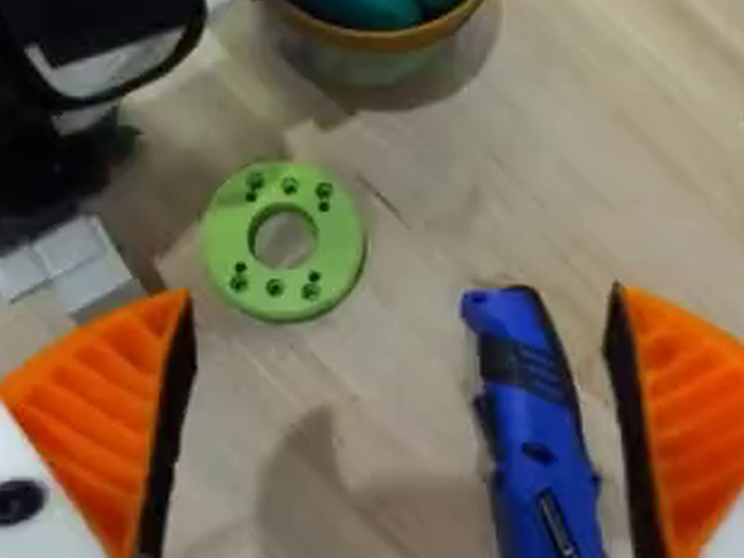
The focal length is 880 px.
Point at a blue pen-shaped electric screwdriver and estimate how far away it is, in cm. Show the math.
Location: (547, 477)
Opposite edges: (492, 497), (601, 479)
Size in pixels = sqrt((601 - 492)^2 + (497 - 479)^2) = 110 px
Actual size: about 5.8 cm
Distance from the camera = focal length * actual size / size in pixels = 880 * 5.8 / 110 = 46.4 cm
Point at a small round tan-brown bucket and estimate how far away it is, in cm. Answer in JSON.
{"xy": [432, 32], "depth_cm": 43.2}
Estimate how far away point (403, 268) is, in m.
0.500
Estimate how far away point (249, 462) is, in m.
0.472
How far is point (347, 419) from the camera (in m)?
0.480
